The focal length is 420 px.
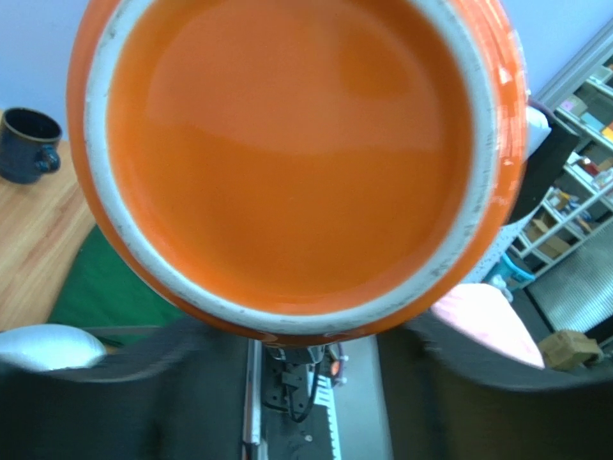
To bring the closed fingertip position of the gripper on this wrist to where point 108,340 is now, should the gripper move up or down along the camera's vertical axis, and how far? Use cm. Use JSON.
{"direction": "down", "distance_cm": 9.8}

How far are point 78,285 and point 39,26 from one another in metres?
0.425

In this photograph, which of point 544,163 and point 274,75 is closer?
point 274,75

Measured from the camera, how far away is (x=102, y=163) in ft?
0.255

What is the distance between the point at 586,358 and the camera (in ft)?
10.619

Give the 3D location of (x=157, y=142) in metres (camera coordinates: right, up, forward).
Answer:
(-0.029, 0.017, 0.082)

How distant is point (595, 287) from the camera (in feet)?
11.260

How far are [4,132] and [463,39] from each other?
57.9 cm

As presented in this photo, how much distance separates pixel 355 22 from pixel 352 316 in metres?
0.056

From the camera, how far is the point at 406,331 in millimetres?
93

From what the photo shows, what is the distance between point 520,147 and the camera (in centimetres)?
7.5

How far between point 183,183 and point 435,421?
0.064 m

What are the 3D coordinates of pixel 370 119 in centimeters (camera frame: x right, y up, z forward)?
(1.2, 2.1, 8.0)

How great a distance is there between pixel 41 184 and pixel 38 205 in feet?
0.133

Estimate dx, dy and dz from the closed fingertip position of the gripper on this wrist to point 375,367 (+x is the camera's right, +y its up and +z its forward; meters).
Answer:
(0.117, -0.215, 0.556)

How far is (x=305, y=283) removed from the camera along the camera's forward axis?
87 millimetres

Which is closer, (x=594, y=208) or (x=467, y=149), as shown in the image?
(x=467, y=149)

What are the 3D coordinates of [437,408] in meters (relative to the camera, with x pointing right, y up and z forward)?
(0.021, -0.029, 0.067)

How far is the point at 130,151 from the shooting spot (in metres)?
0.080

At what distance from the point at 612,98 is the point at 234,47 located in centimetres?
441.2

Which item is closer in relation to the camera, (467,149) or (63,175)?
(467,149)

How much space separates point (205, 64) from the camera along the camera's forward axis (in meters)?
0.078

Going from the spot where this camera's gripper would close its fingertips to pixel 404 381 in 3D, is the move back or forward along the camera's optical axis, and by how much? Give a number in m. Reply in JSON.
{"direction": "back", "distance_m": 0.060}

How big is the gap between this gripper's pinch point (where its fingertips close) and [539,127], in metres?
0.346

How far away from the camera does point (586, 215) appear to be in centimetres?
353.7

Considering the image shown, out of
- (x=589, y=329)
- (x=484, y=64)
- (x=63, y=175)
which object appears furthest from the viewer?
(x=589, y=329)

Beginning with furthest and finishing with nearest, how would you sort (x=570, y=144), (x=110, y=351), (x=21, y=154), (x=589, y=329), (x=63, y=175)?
(x=589, y=329)
(x=63, y=175)
(x=21, y=154)
(x=110, y=351)
(x=570, y=144)
